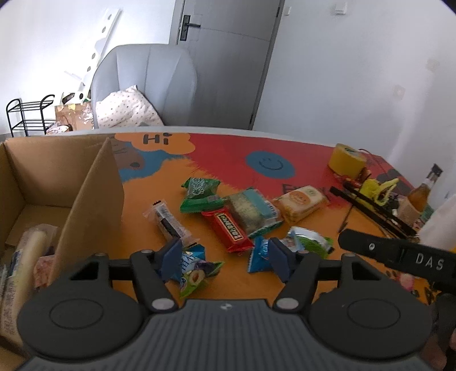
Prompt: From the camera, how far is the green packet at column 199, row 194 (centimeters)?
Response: 24.8 cm.

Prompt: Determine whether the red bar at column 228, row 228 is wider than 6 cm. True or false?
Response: False.

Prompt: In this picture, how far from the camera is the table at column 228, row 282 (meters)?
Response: 0.199 m.

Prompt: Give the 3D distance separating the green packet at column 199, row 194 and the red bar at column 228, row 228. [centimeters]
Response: 5.3 cm.

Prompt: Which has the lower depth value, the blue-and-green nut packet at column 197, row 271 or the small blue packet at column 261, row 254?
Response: The blue-and-green nut packet.

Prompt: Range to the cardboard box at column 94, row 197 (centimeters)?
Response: 13.7 cm.

